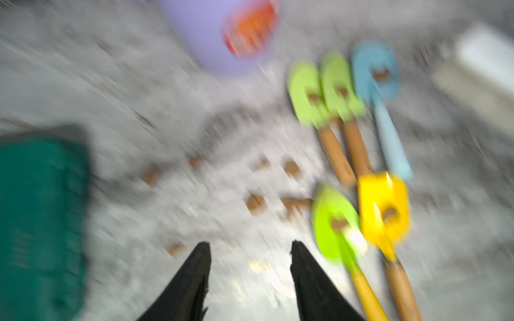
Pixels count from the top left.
**Question:** Does the right side of the frame lie nearer to the leaf-shaped green trowel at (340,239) than the left side does?
**Answer:** yes

**Question:** If the leaf-shaped green trowel gets towed away from the middle of the image, which side goes first, right or left?
**Answer:** right

**Question:** Plotting raw top-origin pixel (x, y) centers on a standard y-up chart, which point sits nearer the chart's top, the brown wooden handle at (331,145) or the leaf-shaped green trowel?
**Answer:** the leaf-shaped green trowel

